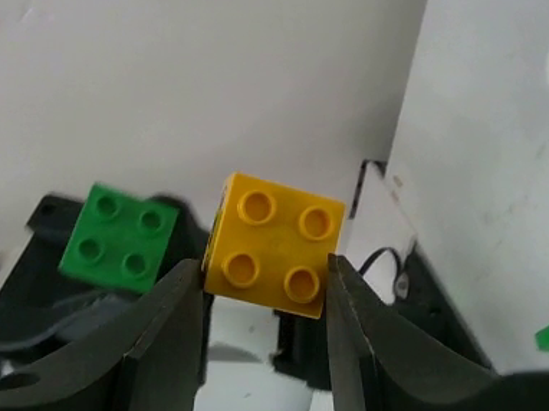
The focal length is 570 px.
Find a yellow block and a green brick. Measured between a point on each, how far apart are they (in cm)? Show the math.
Yellow block: pixel (275, 230), depth: about 14.1 cm
Green brick: pixel (118, 242), depth: about 19.9 cm
Gap across the image: about 5.6 cm
Depth gap = 19.9 - 14.1 = 5.8 cm
Distance = sqrt(gap across the image^2 + depth gap^2) = sqrt(5.6^2 + 5.8^2) = 8.1 cm
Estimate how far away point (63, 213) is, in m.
0.287
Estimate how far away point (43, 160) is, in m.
0.716
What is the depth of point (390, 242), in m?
0.662
